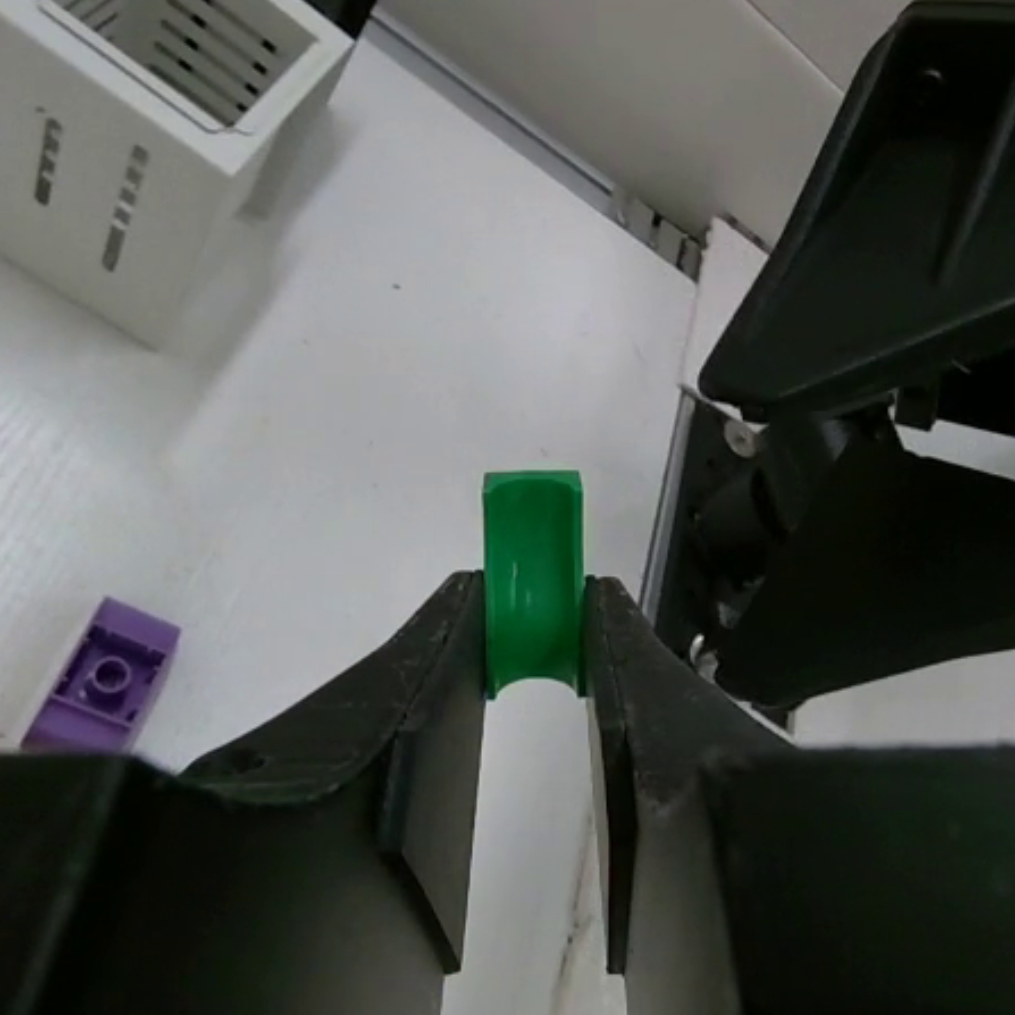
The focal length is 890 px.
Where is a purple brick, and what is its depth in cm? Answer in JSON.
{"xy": [114, 675], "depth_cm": 33.8}
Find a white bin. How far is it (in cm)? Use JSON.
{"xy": [78, 98], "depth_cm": 31.0}
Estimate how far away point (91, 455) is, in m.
0.377
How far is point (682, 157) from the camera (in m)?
0.694
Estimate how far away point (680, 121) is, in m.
0.671
